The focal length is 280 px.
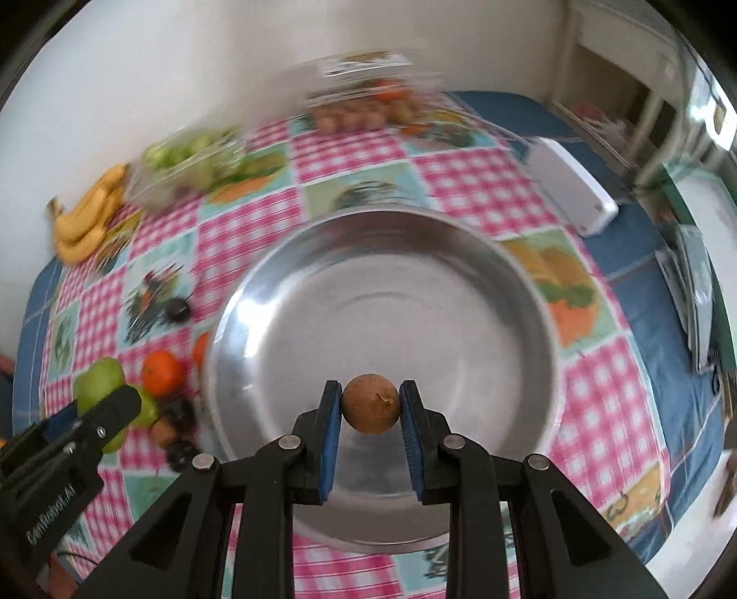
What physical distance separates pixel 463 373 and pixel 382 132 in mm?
301

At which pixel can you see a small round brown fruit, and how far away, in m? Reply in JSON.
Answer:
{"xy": [370, 403], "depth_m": 0.106}

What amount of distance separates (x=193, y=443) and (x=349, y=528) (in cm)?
13.8

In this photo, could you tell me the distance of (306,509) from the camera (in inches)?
5.53

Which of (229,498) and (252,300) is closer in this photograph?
(229,498)

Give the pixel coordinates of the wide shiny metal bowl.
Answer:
[383,369]

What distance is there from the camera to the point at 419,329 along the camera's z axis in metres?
0.203

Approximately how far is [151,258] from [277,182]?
179 mm

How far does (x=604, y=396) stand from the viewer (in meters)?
0.161

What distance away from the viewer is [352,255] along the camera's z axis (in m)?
0.224

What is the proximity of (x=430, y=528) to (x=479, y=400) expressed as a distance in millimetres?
92

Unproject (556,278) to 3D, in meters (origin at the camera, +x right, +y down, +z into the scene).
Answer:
(0.166, -0.033, 0.207)

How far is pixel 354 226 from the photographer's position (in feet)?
0.704

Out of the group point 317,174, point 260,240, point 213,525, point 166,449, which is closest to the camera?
point 213,525

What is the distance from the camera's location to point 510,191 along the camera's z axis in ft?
0.817

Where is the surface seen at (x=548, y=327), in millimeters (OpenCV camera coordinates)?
(119, 7, 158)

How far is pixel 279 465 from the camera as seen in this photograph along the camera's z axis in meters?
0.065

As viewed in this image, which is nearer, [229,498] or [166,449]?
[229,498]

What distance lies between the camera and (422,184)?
0.259 meters
